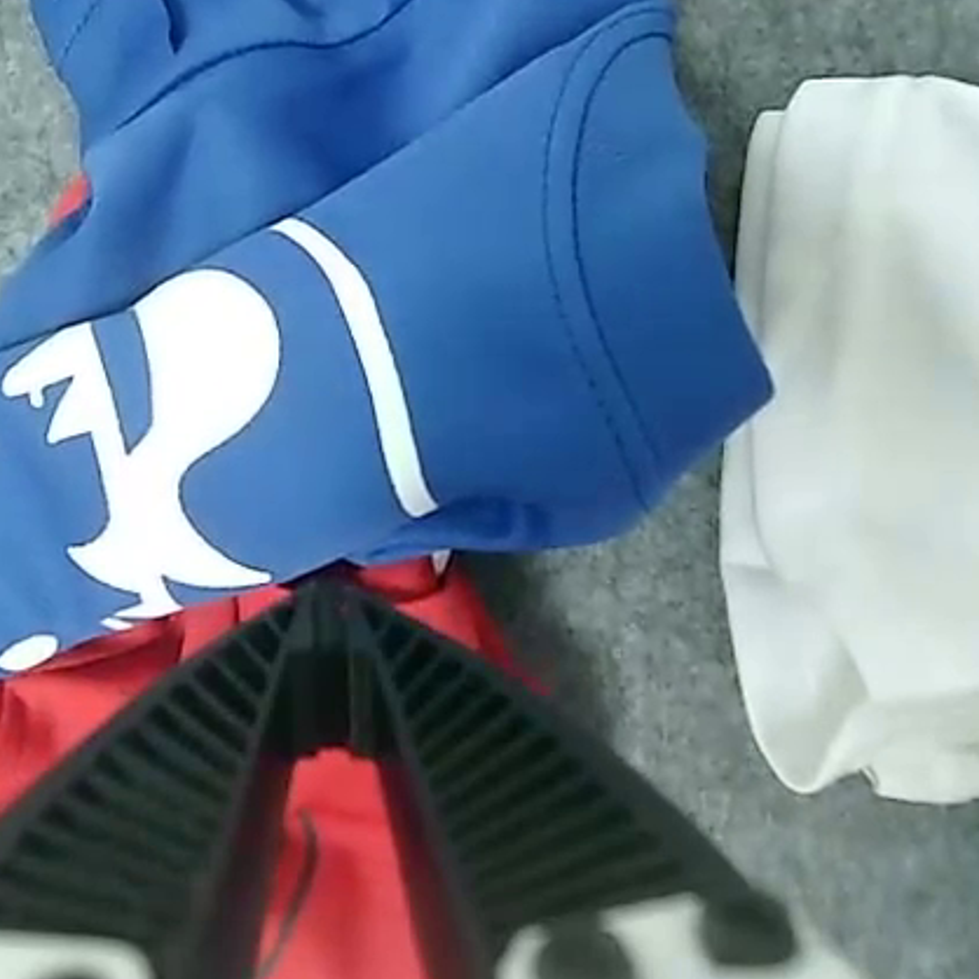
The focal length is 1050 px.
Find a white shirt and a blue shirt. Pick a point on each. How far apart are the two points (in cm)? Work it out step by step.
White shirt: pixel (949, 460), depth ≈ 18.7 cm
Blue shirt: pixel (366, 223), depth ≈ 17.2 cm
Gap across the image ≈ 10.9 cm
Depth gap = 18.7 − 17.2 = 1.5 cm
Straight-line distance = √(gap across the image² + depth gap²) = √(10.9² + 1.5²) = 11.0 cm
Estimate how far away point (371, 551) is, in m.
0.174
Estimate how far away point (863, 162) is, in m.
0.189
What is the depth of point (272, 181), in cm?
19.1
